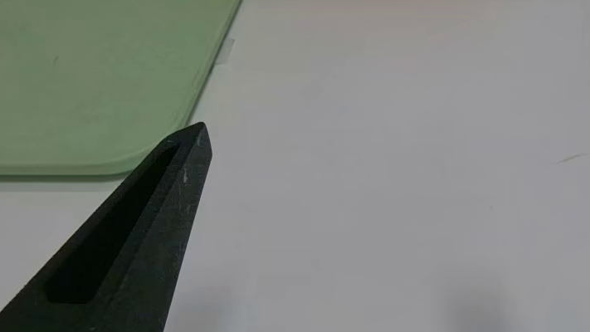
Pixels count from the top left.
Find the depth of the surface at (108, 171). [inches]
10.8 inches.

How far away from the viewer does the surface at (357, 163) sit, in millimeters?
261 millimeters.

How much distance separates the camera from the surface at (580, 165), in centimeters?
24.3 centimeters.

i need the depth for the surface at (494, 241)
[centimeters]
21.5 centimeters.

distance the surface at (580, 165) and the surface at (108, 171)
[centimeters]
22.7 centimeters.

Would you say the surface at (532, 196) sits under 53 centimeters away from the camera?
Yes.

